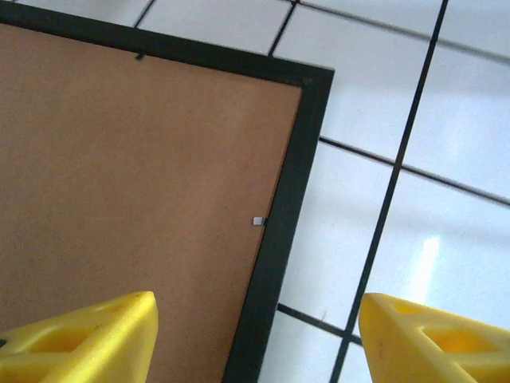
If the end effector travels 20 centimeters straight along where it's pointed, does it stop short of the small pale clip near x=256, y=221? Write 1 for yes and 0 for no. 0
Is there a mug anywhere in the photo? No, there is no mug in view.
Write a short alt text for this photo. A brown board in a dark frame lies on pale tiles with dark lines between them, seen between two yellow gripper fingers.
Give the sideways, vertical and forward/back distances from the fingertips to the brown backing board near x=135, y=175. 7.0 centimeters left; 0.1 centimeters up; 9.8 centimeters forward.
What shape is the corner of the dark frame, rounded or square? The corner of the dark frame is square.
